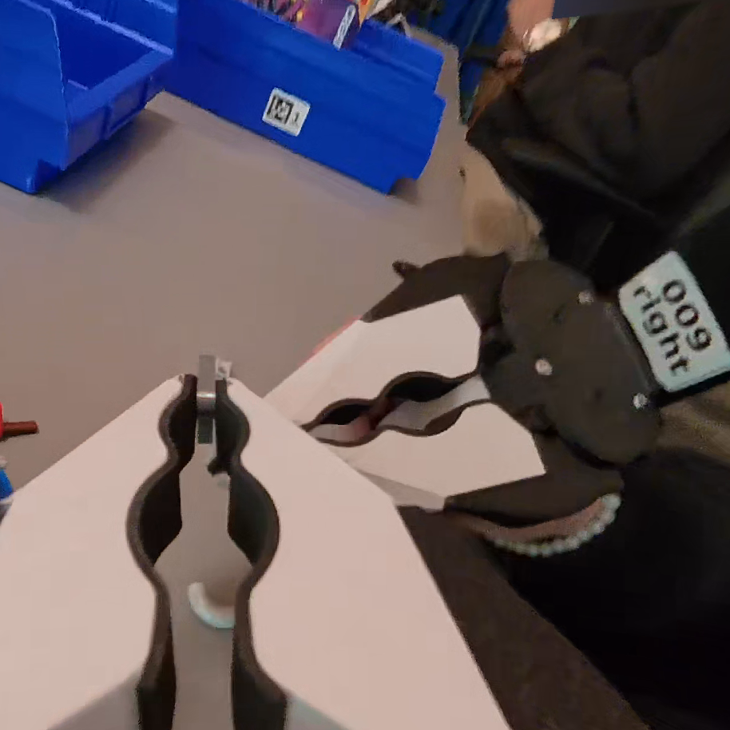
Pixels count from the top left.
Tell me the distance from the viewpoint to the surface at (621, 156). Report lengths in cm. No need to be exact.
About 108 cm.

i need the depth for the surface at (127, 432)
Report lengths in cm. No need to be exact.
About 11 cm.

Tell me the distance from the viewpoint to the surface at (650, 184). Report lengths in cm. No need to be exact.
About 109 cm.

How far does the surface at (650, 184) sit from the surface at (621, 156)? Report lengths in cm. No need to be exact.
About 6 cm.

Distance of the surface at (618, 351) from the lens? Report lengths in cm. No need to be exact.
About 25 cm.

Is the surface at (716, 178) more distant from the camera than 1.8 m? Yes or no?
No.

